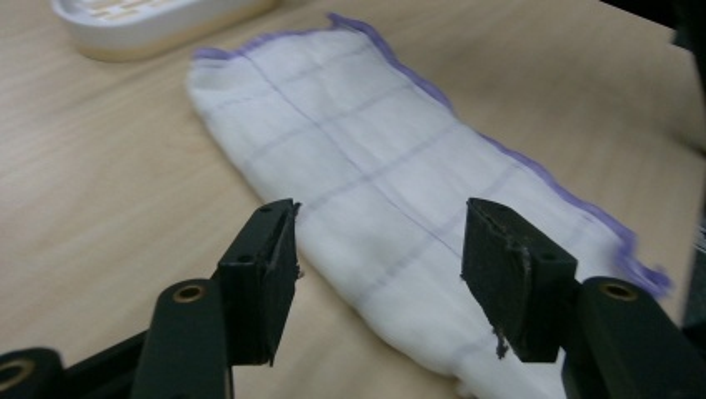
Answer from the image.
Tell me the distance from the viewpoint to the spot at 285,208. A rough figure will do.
About 4 in.
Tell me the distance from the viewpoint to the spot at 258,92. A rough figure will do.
About 9 in.
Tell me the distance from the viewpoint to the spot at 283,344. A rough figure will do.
About 6 in.
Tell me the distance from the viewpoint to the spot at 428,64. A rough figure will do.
About 11 in.
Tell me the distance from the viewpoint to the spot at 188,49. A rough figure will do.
About 10 in.
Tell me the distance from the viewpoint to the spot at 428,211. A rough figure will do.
About 8 in.
